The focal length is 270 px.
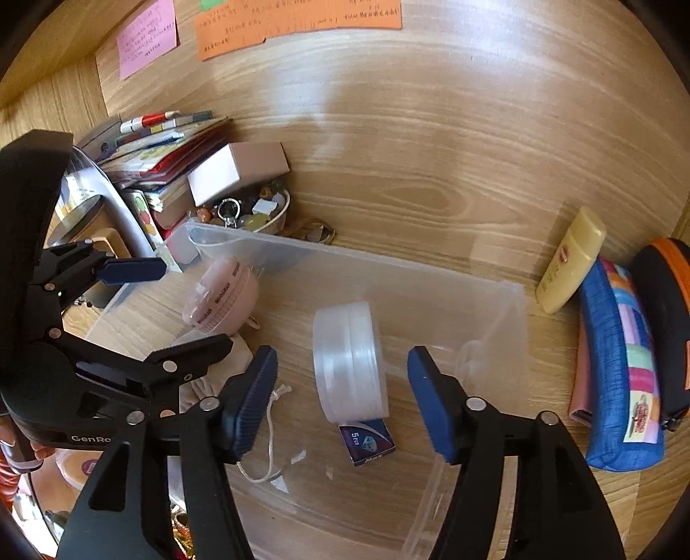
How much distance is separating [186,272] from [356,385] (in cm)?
24.4

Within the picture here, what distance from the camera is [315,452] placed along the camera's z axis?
0.481ft

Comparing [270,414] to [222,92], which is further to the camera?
[222,92]

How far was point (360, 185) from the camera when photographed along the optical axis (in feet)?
0.795

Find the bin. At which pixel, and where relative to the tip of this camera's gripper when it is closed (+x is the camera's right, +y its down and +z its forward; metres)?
(345, 254), offset (0.002, -0.055, 0.026)

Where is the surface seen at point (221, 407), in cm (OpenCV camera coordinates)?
(-3.7, 3.8, 7.2)

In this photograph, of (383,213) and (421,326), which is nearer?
(421,326)

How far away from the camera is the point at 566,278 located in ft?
0.544

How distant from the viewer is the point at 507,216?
20.4cm

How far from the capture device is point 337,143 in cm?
21.9

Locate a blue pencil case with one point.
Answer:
[621, 366]

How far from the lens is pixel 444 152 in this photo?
0.623 ft

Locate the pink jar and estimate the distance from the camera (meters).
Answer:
(220, 297), 0.159 meters

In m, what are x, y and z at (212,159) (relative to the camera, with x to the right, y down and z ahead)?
(-0.109, -0.109, 0.191)

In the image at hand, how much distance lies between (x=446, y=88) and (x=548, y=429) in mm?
219

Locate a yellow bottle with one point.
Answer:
(569, 258)

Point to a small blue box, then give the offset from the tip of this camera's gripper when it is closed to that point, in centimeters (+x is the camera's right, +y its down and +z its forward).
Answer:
(367,440), offset (1.5, 5.5, 1.1)

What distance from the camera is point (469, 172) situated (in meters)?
0.193

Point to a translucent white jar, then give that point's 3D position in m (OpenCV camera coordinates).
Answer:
(349,362), at (0.005, 0.037, 0.126)

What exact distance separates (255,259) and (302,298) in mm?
48

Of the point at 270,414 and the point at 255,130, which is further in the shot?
the point at 255,130

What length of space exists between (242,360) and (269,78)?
24.3 centimetres

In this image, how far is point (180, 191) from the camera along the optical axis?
215 millimetres
